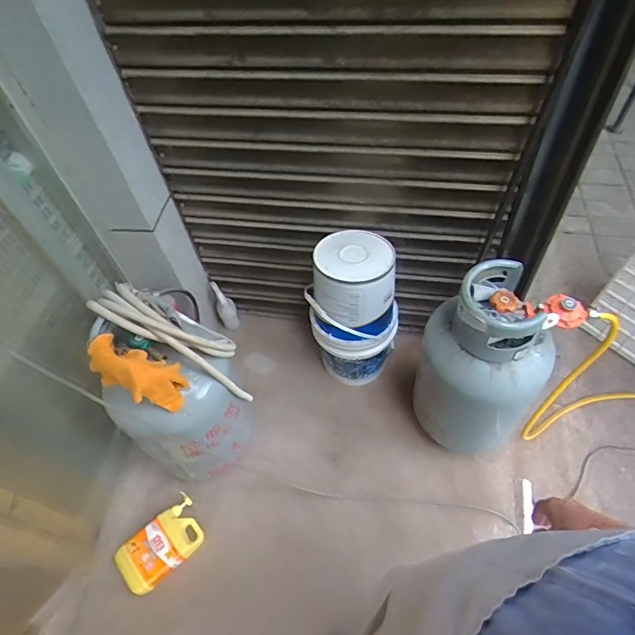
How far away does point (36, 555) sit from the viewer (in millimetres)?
1211

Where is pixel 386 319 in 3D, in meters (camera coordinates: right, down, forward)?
(0.215, 0.005, 1.447)

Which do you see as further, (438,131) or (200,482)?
(200,482)

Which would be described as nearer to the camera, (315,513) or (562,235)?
(315,513)

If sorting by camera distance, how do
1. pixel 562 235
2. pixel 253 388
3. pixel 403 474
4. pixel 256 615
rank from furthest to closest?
pixel 562 235 > pixel 253 388 > pixel 403 474 > pixel 256 615

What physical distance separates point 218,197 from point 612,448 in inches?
61.96

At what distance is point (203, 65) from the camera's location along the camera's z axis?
1059 millimetres

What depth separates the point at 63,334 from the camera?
1.313 metres

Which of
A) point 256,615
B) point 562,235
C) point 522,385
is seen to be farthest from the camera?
point 562,235

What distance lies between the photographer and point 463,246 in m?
1.436

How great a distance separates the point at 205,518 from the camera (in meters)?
1.440

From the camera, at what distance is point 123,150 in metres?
1.154

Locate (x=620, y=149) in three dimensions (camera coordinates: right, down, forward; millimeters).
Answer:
(1441, -798, 2197)

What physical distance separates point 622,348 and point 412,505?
1.007m

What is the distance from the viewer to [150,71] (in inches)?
43.40

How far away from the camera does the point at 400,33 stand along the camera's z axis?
86.8 centimetres

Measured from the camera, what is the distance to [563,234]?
7.133ft

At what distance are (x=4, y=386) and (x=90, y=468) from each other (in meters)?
0.385

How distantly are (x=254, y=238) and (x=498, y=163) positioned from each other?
0.800 metres

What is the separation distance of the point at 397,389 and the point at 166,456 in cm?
82.8

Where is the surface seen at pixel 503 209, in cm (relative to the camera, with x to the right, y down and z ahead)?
(50.8, -29.6, 126.1)

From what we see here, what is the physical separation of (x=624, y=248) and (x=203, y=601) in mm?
2139

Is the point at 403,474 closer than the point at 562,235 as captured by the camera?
Yes
